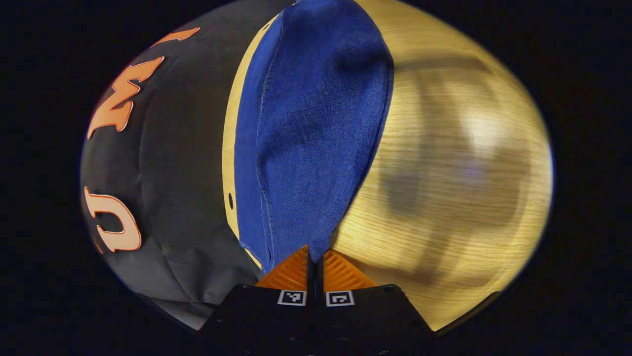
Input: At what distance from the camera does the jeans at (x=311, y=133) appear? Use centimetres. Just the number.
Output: 13.4
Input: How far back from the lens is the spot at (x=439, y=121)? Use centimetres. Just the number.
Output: 6.3
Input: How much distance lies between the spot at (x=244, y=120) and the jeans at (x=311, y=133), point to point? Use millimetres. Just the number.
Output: 213
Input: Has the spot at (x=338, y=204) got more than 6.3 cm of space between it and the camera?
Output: Yes.
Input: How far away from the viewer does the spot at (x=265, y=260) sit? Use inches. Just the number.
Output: 10.3
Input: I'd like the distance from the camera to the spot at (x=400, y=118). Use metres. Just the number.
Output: 0.082
